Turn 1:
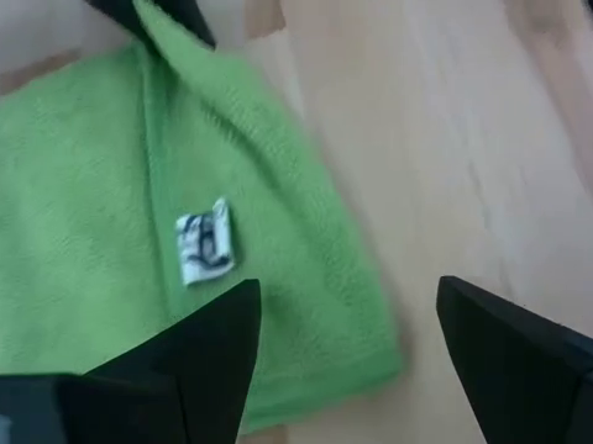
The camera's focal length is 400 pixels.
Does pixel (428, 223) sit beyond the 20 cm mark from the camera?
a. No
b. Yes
a

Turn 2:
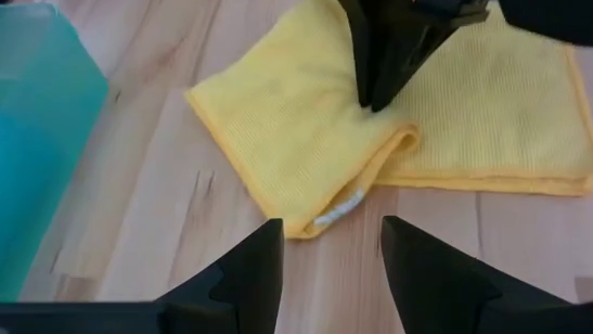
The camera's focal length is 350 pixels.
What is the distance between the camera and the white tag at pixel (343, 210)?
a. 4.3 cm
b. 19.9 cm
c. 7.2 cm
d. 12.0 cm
b

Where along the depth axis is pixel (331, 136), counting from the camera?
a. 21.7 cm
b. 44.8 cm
a

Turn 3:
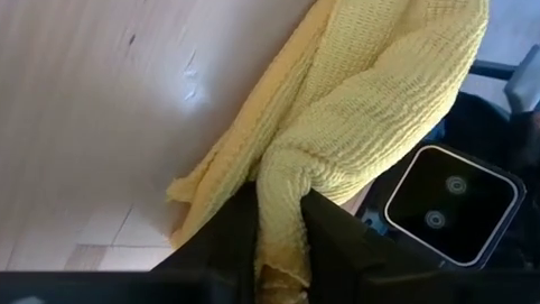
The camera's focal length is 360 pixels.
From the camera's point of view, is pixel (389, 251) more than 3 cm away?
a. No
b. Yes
b

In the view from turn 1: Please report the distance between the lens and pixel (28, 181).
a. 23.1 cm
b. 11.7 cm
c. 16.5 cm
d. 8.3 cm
c

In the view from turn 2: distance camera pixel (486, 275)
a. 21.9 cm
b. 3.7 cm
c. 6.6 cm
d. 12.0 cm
c

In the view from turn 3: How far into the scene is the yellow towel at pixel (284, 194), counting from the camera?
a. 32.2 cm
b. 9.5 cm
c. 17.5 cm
b

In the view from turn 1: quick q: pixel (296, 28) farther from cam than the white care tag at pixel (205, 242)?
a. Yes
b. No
a

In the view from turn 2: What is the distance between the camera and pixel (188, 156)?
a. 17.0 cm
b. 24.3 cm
b

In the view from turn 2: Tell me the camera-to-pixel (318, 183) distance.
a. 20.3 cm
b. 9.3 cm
a

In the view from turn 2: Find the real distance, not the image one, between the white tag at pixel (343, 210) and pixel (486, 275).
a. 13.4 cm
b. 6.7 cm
a

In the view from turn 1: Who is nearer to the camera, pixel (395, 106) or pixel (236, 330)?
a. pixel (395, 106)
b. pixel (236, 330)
b

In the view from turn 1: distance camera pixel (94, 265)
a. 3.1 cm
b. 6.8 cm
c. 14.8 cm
c

